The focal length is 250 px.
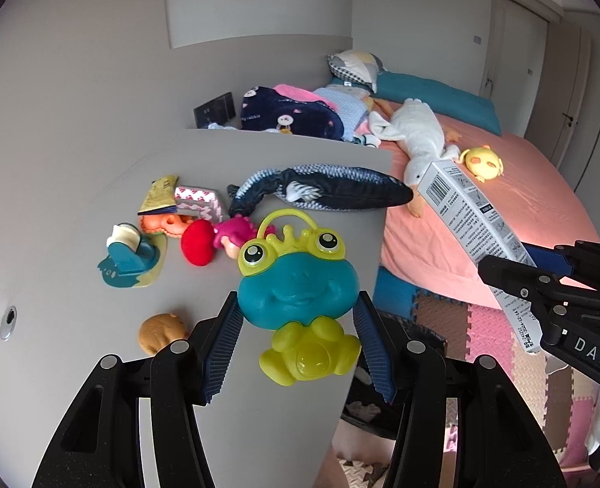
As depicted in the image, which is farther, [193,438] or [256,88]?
[256,88]

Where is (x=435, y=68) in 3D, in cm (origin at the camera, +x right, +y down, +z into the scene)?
(151.9, -196.0, 200.8)

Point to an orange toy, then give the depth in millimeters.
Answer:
(164, 225), 269 millimeters

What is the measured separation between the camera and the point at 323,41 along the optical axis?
127.1cm

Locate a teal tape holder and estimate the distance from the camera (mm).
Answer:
[129,257], 233 mm

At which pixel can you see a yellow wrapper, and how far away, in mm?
[160, 192], 289 mm

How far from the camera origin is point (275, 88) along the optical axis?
663 millimetres

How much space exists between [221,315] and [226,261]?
17.4cm

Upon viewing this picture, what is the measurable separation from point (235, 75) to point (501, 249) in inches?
32.20

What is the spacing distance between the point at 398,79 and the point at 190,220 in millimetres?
1965

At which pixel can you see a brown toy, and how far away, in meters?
(162, 335), 0.174 meters

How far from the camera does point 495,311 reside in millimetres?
946

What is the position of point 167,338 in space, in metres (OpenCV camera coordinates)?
(-0.108, 0.077, 0.175)

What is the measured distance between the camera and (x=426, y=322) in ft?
3.137

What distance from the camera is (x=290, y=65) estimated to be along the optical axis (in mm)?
969

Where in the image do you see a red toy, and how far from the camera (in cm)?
(196, 247), 24.0 cm

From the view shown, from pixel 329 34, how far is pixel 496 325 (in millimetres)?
2110

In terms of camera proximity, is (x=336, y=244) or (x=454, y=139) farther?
(x=454, y=139)

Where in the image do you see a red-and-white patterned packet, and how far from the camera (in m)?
[198,200], 0.292 m

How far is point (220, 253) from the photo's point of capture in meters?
0.268

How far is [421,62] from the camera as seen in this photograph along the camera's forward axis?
2.020 meters

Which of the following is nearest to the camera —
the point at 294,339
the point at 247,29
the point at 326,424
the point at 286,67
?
the point at 294,339

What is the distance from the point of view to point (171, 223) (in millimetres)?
277
